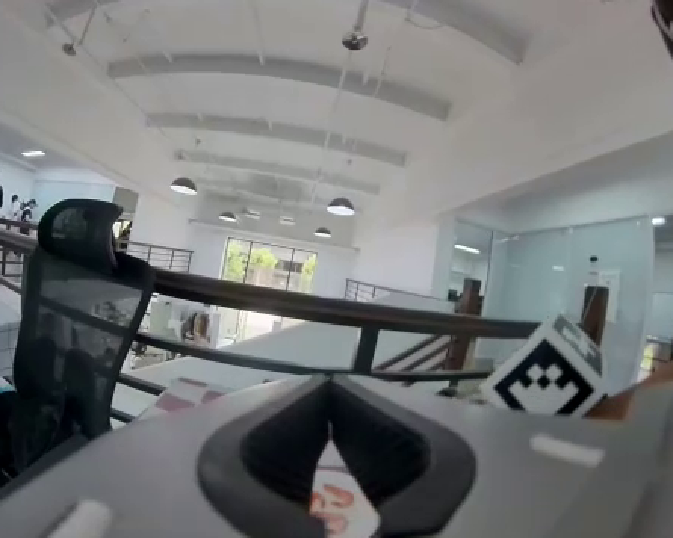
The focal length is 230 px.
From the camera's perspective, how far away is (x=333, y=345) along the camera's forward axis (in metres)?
2.046

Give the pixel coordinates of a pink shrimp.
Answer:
(336,500)

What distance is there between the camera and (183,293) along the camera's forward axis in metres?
0.588

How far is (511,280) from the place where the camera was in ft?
11.678

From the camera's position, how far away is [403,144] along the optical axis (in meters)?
3.805

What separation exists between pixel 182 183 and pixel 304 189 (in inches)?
115.70

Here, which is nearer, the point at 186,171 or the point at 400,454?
the point at 400,454

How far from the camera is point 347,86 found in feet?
8.490

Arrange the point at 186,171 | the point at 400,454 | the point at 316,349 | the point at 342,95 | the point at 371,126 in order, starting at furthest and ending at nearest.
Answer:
1. the point at 186,171
2. the point at 371,126
3. the point at 342,95
4. the point at 316,349
5. the point at 400,454

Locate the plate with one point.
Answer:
(356,525)

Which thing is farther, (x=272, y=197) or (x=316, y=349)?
(x=272, y=197)

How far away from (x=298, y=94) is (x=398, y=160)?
2.252 m

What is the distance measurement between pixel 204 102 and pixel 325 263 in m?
4.236

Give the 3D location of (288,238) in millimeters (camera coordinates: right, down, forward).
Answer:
(-1207, -777, 5571)

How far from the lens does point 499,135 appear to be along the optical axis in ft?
6.789

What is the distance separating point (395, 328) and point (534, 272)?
3.958m

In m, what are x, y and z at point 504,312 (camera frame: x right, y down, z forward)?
(3.019, 0.786, 3.595)

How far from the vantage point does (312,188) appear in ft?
18.123

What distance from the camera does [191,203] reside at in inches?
198.81
